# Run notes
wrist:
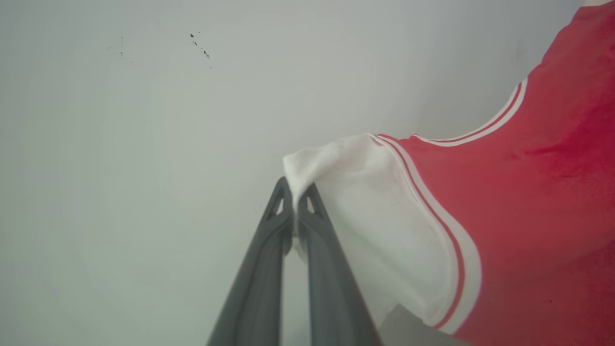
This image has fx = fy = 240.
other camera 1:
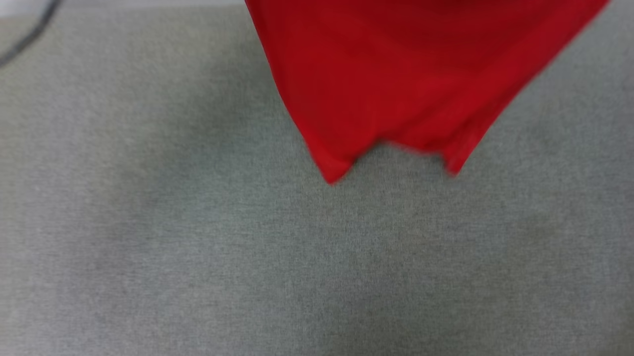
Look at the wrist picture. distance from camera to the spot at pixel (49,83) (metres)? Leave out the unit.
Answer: 0.271
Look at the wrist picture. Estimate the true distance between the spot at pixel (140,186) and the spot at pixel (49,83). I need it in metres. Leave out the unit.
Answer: 0.168
